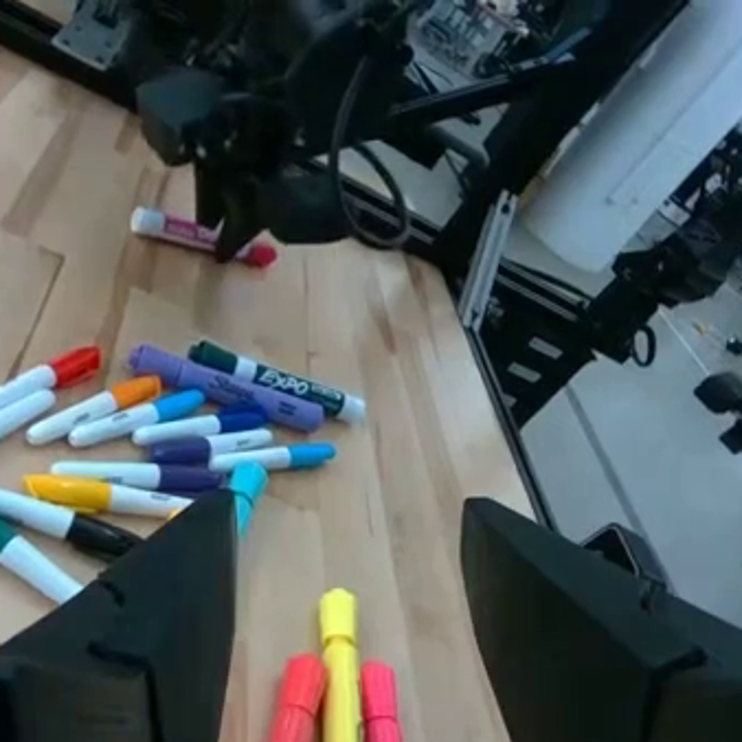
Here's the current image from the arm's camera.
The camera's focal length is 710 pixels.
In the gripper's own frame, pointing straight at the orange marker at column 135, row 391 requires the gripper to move down.
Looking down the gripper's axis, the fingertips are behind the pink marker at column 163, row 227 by 43.2 centimeters.
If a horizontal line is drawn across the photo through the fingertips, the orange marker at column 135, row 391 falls above it.
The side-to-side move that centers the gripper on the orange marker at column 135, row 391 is 9.4 centimeters to the left.
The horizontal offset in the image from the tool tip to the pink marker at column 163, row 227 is 10.6 centimeters to the left.
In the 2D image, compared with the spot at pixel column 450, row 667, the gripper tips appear higher.
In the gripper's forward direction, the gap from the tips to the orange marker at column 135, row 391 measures 25.4 centimeters.
